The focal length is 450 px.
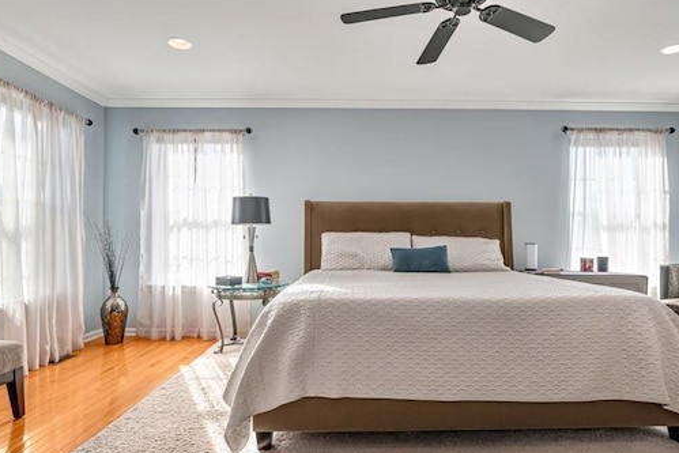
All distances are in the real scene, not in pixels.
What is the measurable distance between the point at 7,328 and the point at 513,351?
11.3 feet

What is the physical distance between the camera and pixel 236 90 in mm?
4554

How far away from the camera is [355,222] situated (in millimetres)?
4503

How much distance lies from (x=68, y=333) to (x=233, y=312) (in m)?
1.38

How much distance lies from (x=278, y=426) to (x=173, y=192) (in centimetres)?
336

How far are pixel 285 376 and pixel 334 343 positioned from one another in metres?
0.25

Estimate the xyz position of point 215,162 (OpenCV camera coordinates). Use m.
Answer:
(-1.28, -0.66, 4.76)

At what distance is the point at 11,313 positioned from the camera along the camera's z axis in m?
3.34

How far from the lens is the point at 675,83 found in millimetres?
4186

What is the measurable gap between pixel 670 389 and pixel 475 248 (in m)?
2.10

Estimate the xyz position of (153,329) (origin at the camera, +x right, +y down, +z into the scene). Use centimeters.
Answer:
(-189, 106, 465)

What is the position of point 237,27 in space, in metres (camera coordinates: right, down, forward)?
(-0.70, -1.37, 3.20)

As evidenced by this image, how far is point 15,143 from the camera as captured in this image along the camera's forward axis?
11.3 feet

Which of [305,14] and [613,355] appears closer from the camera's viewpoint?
[613,355]

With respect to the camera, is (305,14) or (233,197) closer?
(305,14)

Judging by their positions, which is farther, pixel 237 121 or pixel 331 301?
pixel 237 121

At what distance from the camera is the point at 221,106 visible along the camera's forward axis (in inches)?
191

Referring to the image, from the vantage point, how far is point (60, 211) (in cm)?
395

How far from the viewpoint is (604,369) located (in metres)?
1.98

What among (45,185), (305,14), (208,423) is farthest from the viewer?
(45,185)

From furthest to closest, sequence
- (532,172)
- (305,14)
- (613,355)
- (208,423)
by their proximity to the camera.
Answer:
(532,172) > (305,14) > (208,423) > (613,355)

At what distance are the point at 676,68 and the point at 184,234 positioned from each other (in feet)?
15.7

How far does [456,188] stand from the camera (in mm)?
4782
